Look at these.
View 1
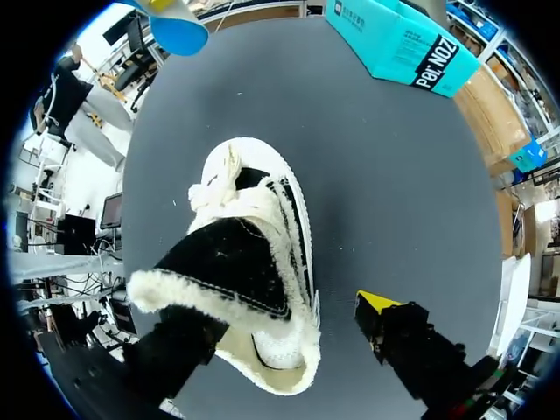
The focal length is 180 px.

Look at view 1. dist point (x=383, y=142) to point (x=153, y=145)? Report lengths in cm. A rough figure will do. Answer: 34 cm
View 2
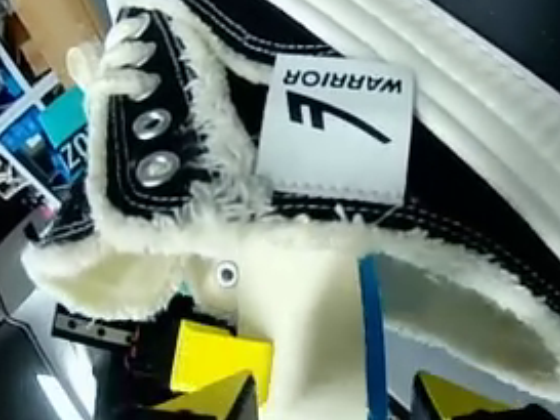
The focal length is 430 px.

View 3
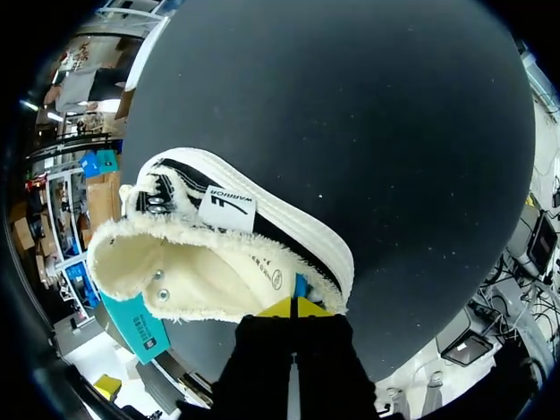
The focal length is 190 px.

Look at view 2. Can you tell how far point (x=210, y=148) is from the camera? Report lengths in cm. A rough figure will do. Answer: 10 cm
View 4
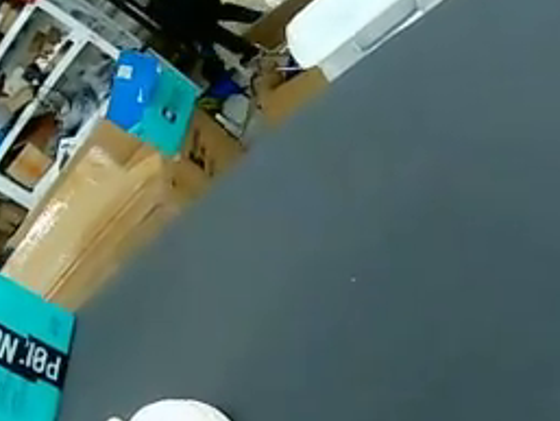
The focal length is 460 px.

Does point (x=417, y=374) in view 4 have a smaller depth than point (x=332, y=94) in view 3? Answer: No
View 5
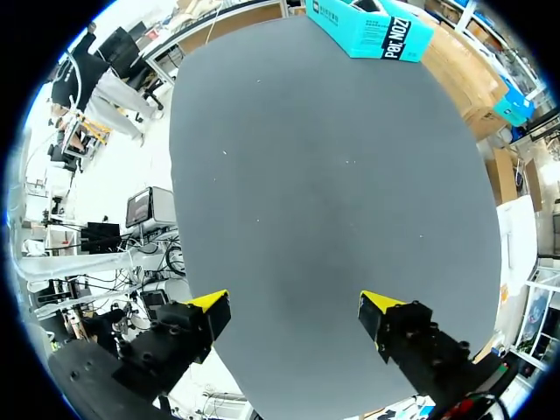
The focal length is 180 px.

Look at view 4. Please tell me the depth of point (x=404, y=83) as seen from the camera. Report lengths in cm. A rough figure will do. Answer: 42 cm
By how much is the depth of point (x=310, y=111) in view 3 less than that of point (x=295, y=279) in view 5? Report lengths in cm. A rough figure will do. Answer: 14 cm
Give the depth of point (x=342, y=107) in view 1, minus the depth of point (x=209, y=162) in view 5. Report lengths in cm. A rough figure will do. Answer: -9 cm
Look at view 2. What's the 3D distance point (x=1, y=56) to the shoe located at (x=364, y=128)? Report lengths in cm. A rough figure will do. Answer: 304 cm
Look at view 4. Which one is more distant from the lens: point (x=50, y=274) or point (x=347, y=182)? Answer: Point (x=50, y=274)
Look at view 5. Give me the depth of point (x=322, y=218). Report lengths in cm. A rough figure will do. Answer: 27 cm
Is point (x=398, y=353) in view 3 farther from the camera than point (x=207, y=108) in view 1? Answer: No
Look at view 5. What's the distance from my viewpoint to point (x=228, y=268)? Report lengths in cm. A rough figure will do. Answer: 28 cm
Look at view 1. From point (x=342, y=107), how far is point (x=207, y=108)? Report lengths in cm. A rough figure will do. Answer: 20 cm
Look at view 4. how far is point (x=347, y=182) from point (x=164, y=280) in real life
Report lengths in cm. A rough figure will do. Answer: 24 cm
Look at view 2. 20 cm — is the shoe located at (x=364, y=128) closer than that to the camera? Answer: Yes
